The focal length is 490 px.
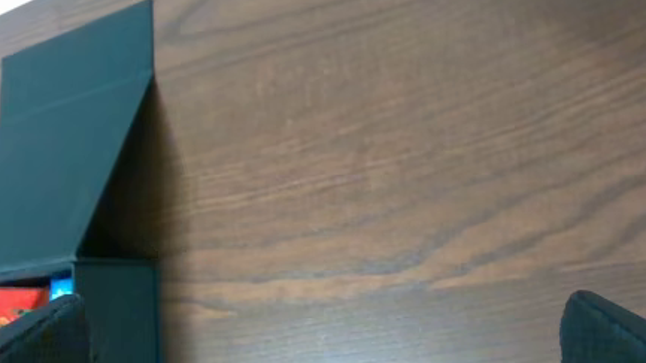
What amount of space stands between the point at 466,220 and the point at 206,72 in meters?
0.241

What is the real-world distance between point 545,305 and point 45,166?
0.385 m

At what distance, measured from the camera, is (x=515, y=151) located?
0.990ft

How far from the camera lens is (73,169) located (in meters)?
0.379

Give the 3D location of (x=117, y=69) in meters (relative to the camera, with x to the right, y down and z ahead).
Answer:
(-0.191, -0.104, 0.442)

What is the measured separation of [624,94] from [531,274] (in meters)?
0.119

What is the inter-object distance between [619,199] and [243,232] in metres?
0.247

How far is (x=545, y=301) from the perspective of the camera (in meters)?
0.283

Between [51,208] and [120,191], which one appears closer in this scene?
[51,208]

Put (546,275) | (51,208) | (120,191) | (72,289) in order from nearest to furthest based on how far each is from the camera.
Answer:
(546,275) → (72,289) → (51,208) → (120,191)

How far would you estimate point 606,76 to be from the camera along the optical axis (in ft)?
0.947

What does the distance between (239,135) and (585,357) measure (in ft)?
1.056

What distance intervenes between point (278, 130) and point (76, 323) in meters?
0.281

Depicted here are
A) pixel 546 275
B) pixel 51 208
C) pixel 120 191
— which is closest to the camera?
pixel 546 275

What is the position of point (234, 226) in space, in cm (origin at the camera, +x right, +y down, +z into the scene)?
(-6.7, 3.3, 36.8)

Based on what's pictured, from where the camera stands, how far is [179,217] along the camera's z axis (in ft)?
1.275

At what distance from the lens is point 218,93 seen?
0.395 m

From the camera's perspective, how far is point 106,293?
1.096 feet

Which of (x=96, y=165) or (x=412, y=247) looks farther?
(x=96, y=165)

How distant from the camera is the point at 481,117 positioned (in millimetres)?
313

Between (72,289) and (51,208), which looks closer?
(72,289)

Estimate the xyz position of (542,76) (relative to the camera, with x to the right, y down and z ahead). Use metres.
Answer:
(0.138, -0.066, 0.302)

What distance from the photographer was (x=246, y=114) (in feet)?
1.250
